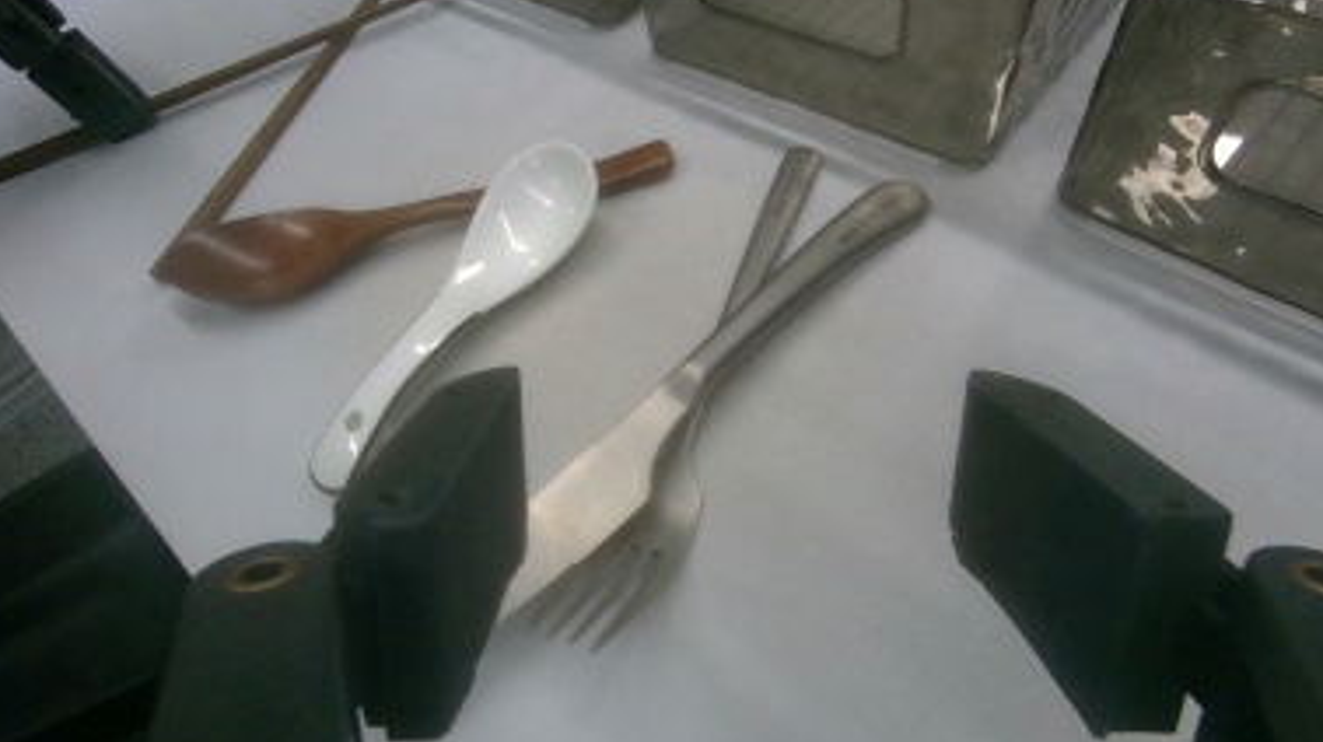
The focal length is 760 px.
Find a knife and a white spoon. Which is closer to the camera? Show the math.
Knife: at (596, 495), depth ≈ 19.5 cm
White spoon: at (530, 218), depth ≈ 25.4 cm
Depths: 19.5 < 25.4
Answer: knife
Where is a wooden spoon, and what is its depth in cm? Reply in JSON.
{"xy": [257, 257], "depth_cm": 25.8}
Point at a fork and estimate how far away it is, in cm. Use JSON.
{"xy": [631, 561], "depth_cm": 19.5}
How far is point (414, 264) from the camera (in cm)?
27.0
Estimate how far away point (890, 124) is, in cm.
26.5
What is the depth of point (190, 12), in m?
0.396
